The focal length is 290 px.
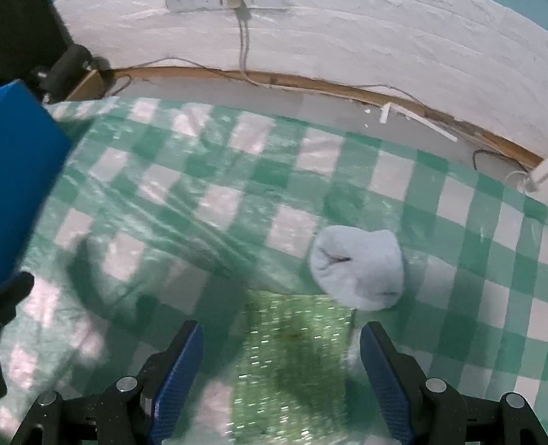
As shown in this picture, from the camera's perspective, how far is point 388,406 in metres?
0.071

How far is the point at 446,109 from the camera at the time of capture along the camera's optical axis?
664 mm

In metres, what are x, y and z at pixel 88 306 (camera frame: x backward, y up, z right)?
(-0.195, -0.063, -0.151)

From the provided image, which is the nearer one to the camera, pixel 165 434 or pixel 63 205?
pixel 165 434

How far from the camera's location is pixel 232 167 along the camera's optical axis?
0.762 ft

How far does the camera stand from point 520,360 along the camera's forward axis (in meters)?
0.156

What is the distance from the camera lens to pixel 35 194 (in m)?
0.234

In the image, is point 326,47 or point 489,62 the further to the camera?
point 326,47

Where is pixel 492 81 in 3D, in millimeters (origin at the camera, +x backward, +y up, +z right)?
(-512, 367, 529)

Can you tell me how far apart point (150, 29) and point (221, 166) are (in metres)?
0.802

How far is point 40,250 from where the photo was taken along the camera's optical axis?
204 mm

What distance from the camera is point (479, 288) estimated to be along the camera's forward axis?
18.6cm

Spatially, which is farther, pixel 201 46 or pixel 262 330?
pixel 201 46

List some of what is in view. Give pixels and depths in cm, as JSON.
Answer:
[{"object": "checked tablecloth", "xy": [210, 212], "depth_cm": 22.3}, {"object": "rolled pale blue sock", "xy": [359, 269], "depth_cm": 16.0}, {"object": "green sparkly sponge cloth", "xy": [290, 368], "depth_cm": 17.8}]

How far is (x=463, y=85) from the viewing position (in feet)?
1.869

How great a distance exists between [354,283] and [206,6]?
0.787 metres

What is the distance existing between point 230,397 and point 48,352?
16.3 centimetres

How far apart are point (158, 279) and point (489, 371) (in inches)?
10.62
